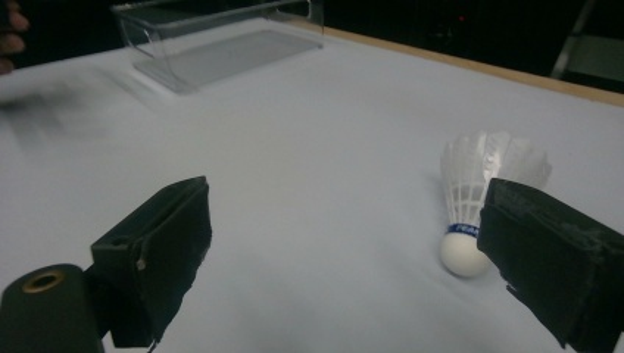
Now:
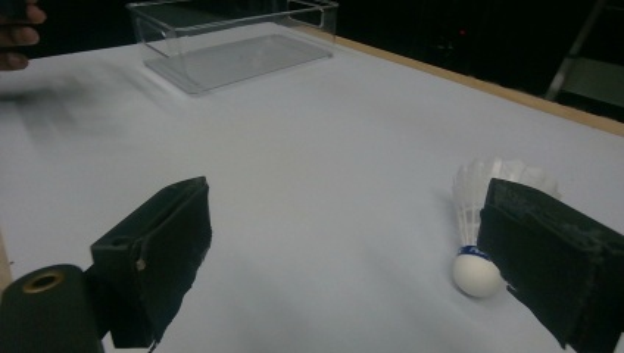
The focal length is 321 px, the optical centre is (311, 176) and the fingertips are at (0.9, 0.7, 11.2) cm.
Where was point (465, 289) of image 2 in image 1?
[454, 269]
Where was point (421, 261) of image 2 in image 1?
[409, 243]
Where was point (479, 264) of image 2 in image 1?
[465, 241]
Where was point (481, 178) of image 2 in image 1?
[467, 154]
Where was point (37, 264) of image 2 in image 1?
[33, 263]
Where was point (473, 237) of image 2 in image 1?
[460, 215]
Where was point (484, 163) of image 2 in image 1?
[470, 138]
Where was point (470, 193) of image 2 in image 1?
[456, 170]
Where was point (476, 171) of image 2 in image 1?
[461, 147]
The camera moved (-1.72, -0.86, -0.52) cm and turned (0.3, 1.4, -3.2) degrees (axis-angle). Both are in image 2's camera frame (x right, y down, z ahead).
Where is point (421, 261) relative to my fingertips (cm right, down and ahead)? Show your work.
Match in image 1: (409, 243)
Lens distortion: small
With the camera's turn undone = (409, 243) rotated by (-0.3, -1.4, 3.2) degrees = (397, 249)
Shift in x = 397 - 421 = -24 px
Pixels from centre = 397 - 311 = 86 px
Depth = (focal length * move right - pixels from centre * move ahead) / shift = (321 * (-1.72) - 86 * (-0.52)) / (-24) = (-552.12 - (-44.72)) / (-24) = -507.4 / (-24) = 21.1 cm
Right of the camera = (x - centre x) * depth / focal length = (421 - 311) * 21.1 / 321 = 7.2 cm
Down from the camera = (y - centre y) * depth / focal length = (261 - 176) * 21.1 / 321 = 5.6 cm
Offset = (right, down, depth) - fingertips = (7.2, 5.6, 21.1) - (0.9, 0.7, 11.2) = (6.3, 4.9, 9.9) cm
Is that point where the fingertips would close? no
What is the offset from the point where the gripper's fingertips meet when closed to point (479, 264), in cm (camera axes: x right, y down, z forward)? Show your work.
Match in image 1: (465, 241)
Lens distortion: small
With the camera's turn undone = (465, 241) rotated by (-0.3, -1.4, 3.2) degrees = (452, 250)
Shift in x = 452 - 479 = -27 px
Pixels from centre = 452 - 311 = 141 px
Depth = (focal length * move right - pixels from centre * move ahead) / shift = (321 * (-1.72) - 141 * (-0.52)) / (-27) = (-552.12 - (-73.32)) / (-27) = -478.8 / (-27) = 17.7 cm
Right of the camera = (x - centre x) * depth / focal length = (479 - 311) * 17.7 / 321 = 9.3 cm
Down from the camera = (y - centre y) * depth / focal length = (264 - 176) * 17.7 / 321 = 4.9 cm
Offset = (right, down, depth) - fingertips = (9.3, 4.9, 17.7) - (0.9, 0.7, 11.2) = (8.4, 4.2, 6.5) cm
Is that point where the fingertips would close? no
